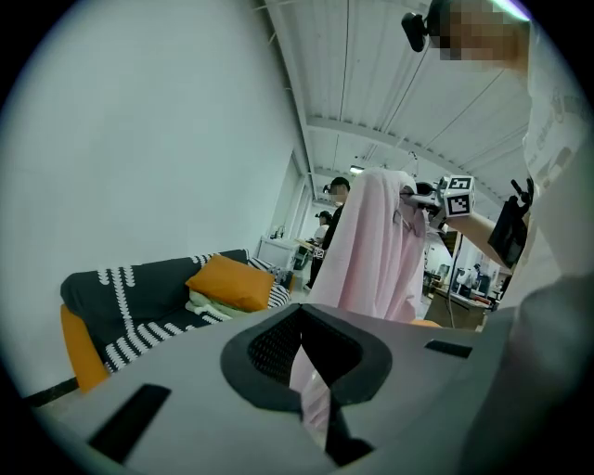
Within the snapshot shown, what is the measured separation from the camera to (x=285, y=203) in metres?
3.160

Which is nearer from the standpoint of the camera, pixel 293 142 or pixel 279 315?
pixel 279 315

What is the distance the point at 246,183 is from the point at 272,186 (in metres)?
0.627

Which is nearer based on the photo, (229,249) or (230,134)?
(230,134)

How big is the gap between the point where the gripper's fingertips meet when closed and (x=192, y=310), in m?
0.871

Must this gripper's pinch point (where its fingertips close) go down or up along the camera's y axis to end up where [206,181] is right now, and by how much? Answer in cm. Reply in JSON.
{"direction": "up", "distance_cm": 41.8}

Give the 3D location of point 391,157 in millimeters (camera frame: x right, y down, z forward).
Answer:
(1610, -1364, 1956)

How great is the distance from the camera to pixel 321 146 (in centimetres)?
237.6

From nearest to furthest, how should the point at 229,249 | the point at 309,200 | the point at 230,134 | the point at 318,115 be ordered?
1. the point at 230,134
2. the point at 229,249
3. the point at 318,115
4. the point at 309,200

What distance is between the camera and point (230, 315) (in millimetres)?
699

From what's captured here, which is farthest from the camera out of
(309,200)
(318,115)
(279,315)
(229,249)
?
(309,200)

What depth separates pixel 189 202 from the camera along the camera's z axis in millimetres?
724

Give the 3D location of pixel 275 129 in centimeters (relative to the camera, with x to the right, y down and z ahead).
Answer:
(-25.3, -123.5, 137.5)

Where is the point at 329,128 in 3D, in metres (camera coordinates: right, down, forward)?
(0.458, -1.519, 1.657)

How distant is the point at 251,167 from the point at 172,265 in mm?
1057

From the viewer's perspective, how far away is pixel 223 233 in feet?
3.696

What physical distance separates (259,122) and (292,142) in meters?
1.054

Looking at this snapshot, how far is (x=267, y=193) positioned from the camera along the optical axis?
1.748m

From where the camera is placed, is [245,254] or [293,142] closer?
[245,254]

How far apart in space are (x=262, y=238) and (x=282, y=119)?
1.597 m

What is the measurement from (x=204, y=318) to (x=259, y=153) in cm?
145.4

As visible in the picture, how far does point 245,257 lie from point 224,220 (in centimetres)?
51.0

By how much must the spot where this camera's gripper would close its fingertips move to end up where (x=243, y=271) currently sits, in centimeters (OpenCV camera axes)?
(-37.3, 18.4, 79.7)

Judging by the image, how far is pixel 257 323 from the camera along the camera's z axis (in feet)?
0.248

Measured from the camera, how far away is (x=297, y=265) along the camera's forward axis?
334.9 centimetres

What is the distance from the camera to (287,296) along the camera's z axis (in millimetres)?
1141

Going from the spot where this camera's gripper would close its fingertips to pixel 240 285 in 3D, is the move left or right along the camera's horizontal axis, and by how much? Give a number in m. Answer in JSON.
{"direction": "left", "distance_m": 0.345}
